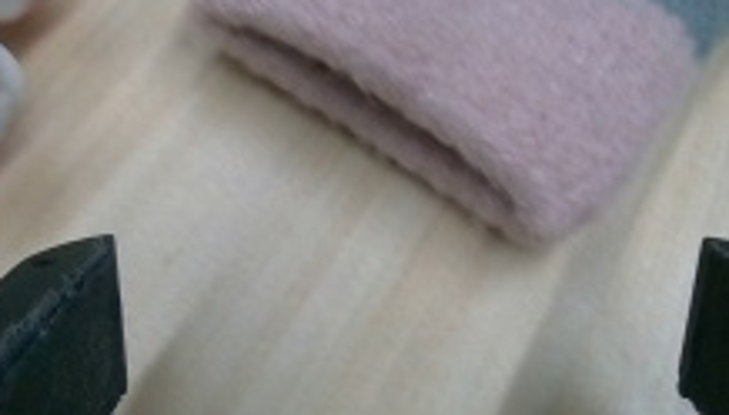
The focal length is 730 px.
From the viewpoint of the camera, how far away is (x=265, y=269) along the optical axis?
0.12 meters

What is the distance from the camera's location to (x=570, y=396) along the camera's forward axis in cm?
11.4

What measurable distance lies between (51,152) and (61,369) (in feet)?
0.21

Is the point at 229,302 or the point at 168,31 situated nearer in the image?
the point at 229,302

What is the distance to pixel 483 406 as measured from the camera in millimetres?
112

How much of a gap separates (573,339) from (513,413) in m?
0.02

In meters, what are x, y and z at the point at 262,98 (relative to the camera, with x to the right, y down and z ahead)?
(-0.019, -0.020, 0.135)

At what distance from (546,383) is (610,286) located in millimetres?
21

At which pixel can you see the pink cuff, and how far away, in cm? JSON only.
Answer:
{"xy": [449, 11], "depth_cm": 12.7}

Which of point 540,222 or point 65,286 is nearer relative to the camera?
point 65,286

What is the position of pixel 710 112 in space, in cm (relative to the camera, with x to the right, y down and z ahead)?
(6.7, -1.8, 14.3)

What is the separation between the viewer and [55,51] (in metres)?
0.14

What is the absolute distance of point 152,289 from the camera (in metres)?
0.12

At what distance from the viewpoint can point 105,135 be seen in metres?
0.13

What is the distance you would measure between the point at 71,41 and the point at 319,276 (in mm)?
67

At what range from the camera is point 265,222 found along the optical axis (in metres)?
0.12

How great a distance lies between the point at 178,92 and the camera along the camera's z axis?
0.13 meters

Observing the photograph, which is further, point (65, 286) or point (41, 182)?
point (41, 182)
